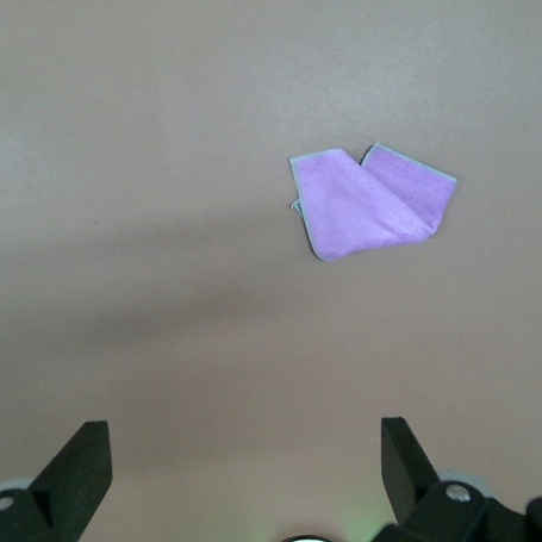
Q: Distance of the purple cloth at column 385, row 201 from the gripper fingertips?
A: 0.441 metres.
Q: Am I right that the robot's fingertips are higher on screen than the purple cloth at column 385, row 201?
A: No.
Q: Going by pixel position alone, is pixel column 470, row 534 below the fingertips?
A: Yes.
